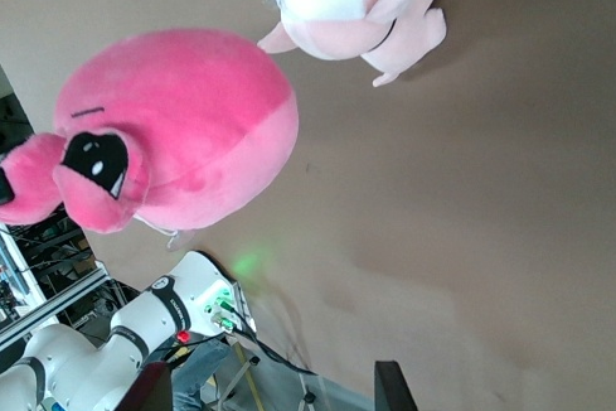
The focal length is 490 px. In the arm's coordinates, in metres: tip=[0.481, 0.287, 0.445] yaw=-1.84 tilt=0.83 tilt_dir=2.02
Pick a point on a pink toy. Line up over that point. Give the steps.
Pink toy: at (344, 5)
Spot straight below the gripper: (596, 44)
Gap right in the image ≈ -0.176 m
Gap up in the image ≈ 0.039 m
Image right, in the arm's axes = (cos(yaw), sin(yaw)) = (cos(-1.84), sin(-1.84)) = (-0.266, -0.964)
Image up, in the arm's axes = (-sin(yaw), cos(yaw)) = (0.964, -0.266)
Move = gap right · image right + gap up · image up = -0.176 · (-0.266, -0.964) + 0.039 · (0.964, -0.266) = (0.084, 0.159) m
New position = tip + move = (0.481, 0.287) + (0.084, 0.159) = (0.565, 0.446) m
Distance to move = √(0.084² + 0.159²) = 0.180 m
Lined up to begin with (within 0.02 m)? 0.180 ≥ 0.02, so no
